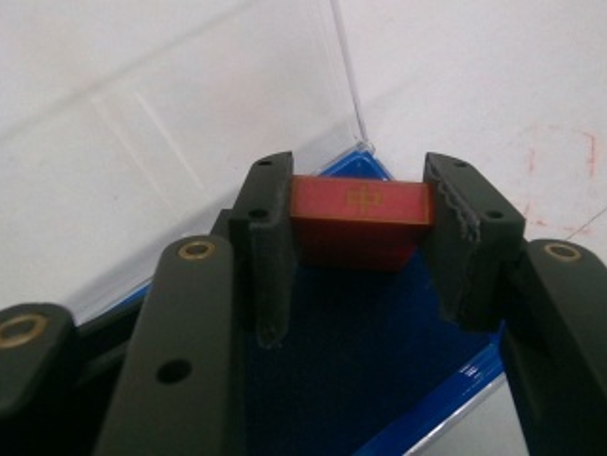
distance the blue tray at (355, 350) to point (488, 398) (centimeters): 4.6
nearer of point (456, 297) and the blue tray at (355, 350): point (456, 297)
point (507, 31) depth (centimeters): 17.4
the small red block at (359, 223) z-depth (centimeters): 10.1
point (291, 67) distance from viewpoint (centimeters): 17.5
3D dist point (118, 65) to the small red block at (359, 223) (centimeters): 14.1
point (505, 185) z-depth (centimeters): 14.9
further back: point (105, 382) or point (118, 65): point (118, 65)
